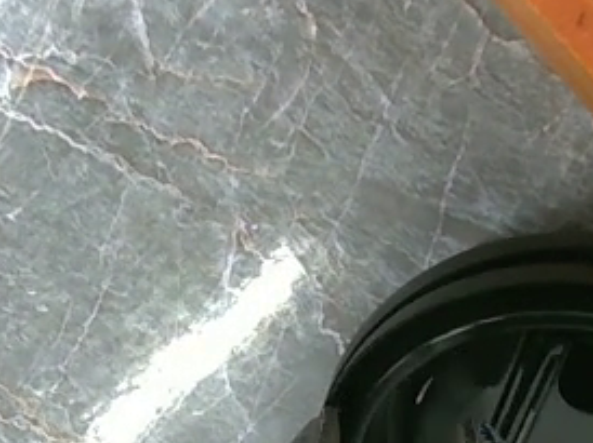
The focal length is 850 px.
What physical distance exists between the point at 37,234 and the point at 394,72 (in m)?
0.079

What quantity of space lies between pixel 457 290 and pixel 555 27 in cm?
4.4

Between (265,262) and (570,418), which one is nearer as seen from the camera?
(570,418)

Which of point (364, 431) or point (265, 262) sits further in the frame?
point (265, 262)

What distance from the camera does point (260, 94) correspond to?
0.166 meters

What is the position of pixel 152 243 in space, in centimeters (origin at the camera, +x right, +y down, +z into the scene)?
(-2.8, 0.5, 17.6)

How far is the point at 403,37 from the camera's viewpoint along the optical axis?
6.30 inches

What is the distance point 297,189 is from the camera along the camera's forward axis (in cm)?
17.0

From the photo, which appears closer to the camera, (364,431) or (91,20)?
(364,431)

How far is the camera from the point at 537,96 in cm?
15.9

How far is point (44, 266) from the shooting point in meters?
0.181

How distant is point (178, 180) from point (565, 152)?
7.6 centimetres

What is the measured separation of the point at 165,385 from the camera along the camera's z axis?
0.604 ft

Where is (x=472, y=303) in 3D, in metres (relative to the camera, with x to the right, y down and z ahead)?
(0.028, 0.013, 0.131)

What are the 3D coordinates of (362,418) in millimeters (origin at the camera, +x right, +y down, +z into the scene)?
(11, 33, 142)

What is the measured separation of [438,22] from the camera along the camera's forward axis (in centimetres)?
15.8

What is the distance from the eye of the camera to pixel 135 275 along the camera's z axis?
17.8 centimetres

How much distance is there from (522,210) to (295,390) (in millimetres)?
61

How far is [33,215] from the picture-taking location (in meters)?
0.178

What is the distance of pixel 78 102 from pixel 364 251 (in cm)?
6.1

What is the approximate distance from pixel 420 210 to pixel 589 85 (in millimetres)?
52
